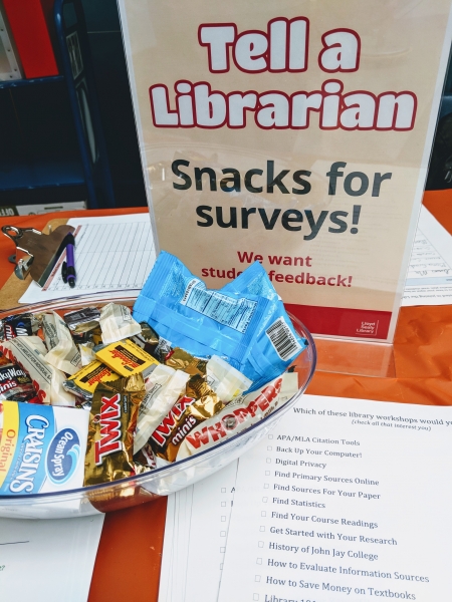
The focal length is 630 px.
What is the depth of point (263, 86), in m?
0.410
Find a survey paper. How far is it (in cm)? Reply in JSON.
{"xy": [102, 259], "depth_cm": 63.4}
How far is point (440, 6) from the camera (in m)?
0.367
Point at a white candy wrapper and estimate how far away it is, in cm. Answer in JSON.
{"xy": [239, 414], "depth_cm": 38.3}
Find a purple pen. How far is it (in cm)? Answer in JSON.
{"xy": [69, 262], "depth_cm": 61.9}
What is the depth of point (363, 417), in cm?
43.5
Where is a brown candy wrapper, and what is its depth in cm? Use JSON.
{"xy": [114, 430], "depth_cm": 36.6}
